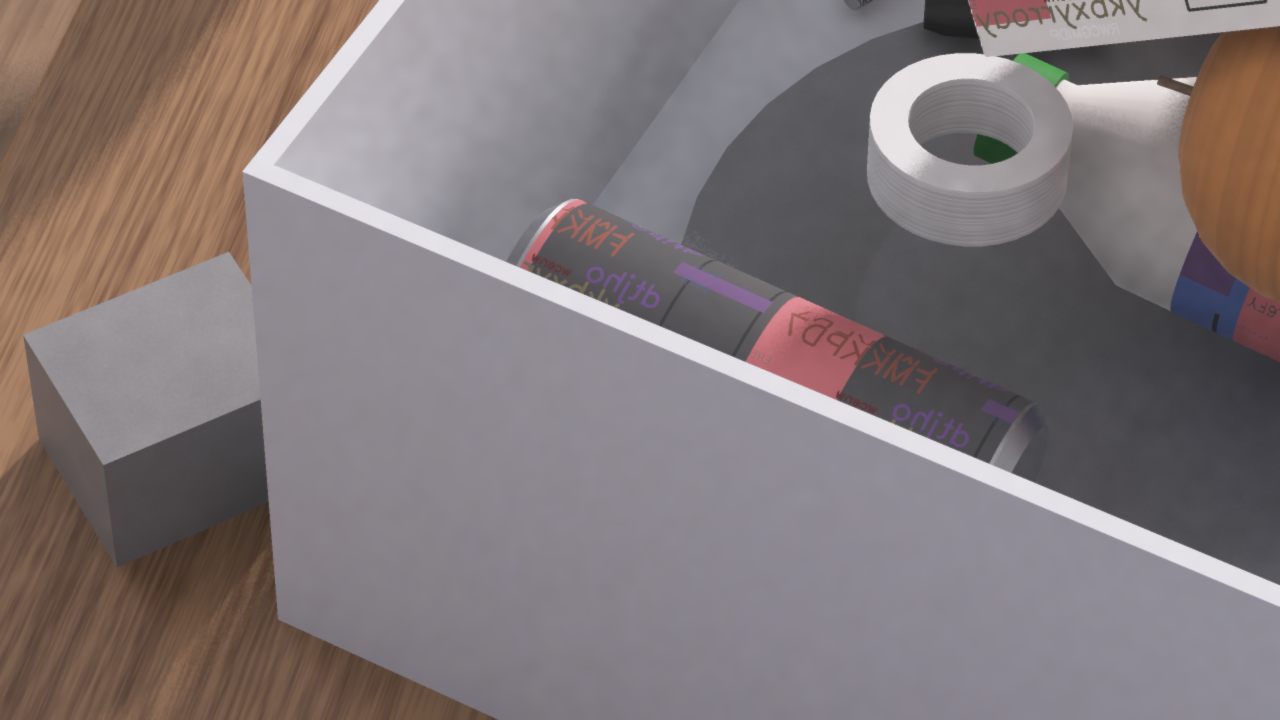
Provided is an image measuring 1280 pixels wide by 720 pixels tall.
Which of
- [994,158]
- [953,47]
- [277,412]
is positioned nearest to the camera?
[277,412]

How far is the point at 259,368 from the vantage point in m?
0.93

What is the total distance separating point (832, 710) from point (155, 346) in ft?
0.69

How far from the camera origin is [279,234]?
88.7 cm

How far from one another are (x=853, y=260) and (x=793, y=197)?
0.02m

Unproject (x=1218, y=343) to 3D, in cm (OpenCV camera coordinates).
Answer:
(15.5, -0.4, 106.4)

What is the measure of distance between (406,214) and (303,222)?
89mm

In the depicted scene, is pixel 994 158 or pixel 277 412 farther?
pixel 994 158

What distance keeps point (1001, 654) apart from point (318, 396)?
174mm

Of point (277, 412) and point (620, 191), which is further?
point (620, 191)

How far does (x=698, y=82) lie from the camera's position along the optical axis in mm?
1126

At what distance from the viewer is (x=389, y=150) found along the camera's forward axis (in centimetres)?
93.9

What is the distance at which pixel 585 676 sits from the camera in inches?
37.63

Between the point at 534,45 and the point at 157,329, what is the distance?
12.1cm

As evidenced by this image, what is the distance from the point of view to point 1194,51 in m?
1.12

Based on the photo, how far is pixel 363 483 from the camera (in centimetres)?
94.3

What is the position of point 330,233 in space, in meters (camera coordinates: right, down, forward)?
(-0.068, -0.028, 0.877)

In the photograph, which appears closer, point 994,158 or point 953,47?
point 994,158

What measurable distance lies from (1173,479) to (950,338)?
73 mm

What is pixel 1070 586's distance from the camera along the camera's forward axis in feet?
2.75

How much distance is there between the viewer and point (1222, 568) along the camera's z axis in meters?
0.81

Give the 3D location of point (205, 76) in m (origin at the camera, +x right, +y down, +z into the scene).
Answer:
(-0.123, -0.081, 1.127)

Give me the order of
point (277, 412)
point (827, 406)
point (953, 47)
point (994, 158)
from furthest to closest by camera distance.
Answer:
point (953, 47) → point (994, 158) → point (277, 412) → point (827, 406)
